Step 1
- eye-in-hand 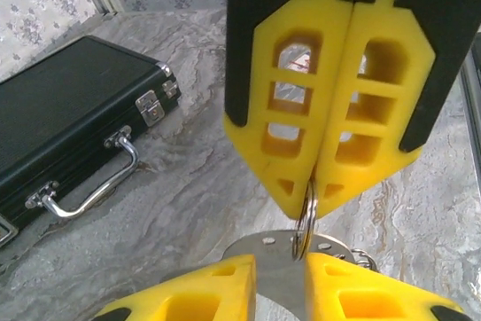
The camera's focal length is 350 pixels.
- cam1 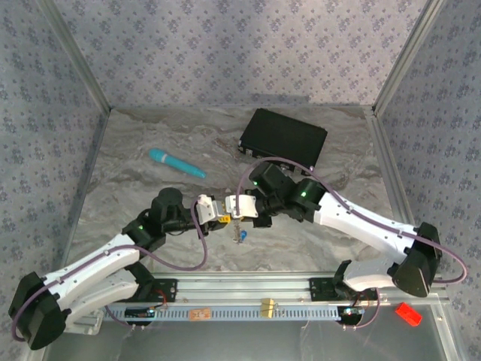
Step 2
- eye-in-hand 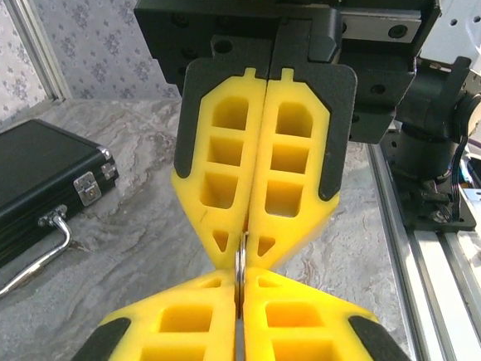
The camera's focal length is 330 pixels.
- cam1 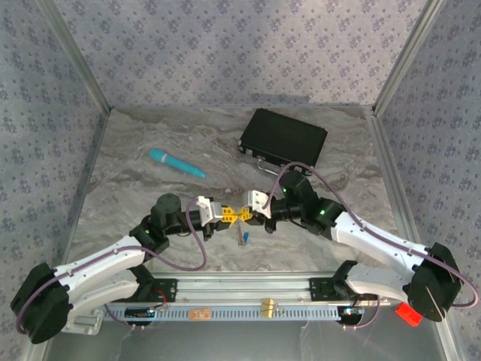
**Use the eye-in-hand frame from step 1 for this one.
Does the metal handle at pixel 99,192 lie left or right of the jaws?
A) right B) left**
B)

